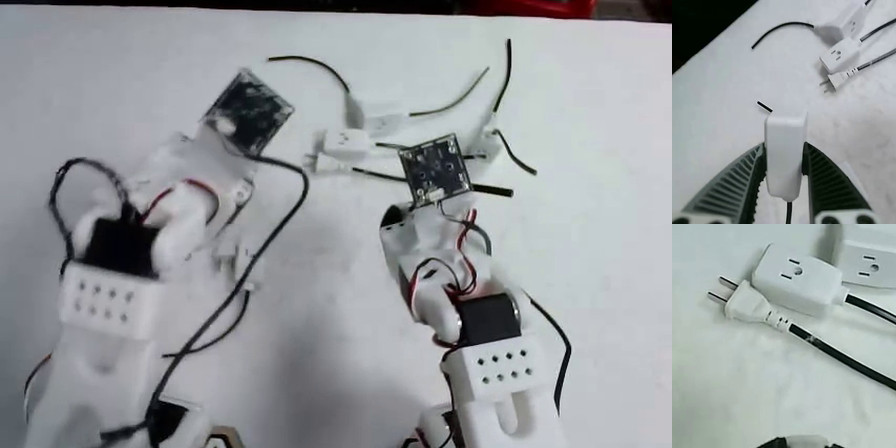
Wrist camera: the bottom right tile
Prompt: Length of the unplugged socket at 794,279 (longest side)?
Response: 54 mm

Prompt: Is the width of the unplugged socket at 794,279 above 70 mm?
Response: no

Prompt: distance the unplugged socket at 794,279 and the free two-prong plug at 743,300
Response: 32 mm

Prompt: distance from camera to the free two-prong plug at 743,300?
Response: 260 mm

